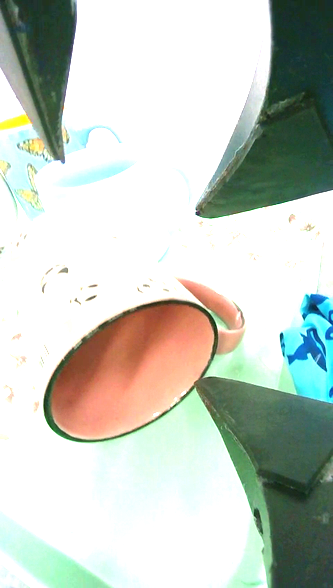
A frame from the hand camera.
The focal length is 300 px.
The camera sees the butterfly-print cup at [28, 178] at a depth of 27.4 cm.
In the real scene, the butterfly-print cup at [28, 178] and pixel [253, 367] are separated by 25.3 cm, point to point.
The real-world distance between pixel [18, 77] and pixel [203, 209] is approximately 8.5 cm.
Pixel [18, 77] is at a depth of 10.6 cm.
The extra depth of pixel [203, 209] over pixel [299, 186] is 2.8 cm.
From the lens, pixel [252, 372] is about 17.9 cm away.
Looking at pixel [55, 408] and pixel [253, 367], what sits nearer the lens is pixel [55, 408].
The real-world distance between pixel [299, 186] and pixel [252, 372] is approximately 11.1 cm.
